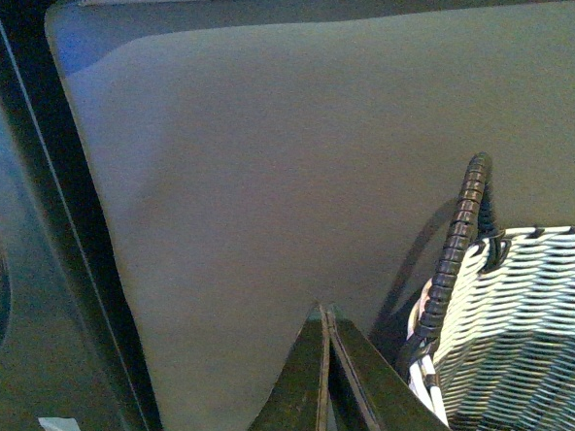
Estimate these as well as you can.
Query: Does the spot at (133, 71) fall at a range of less than 0.1 m from the camera?
Result: No.
Query: distance from camera to the white woven basket @ (516, 336)? Measure in metres.
Result: About 0.364 m.
Query: Give the depth of the spot at (464, 123) relative to the camera. Measure in metres.
Result: About 0.269 m.
Query: Determine whether the grey panel @ (292, 181) is located at a distance greater than 0.7 m from the camera.
Result: No.
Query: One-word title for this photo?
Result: Basket
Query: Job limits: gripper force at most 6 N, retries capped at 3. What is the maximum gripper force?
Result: 6 N
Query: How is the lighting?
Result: dim, with dark shadows
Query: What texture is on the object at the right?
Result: woven, with pale horizontal strands
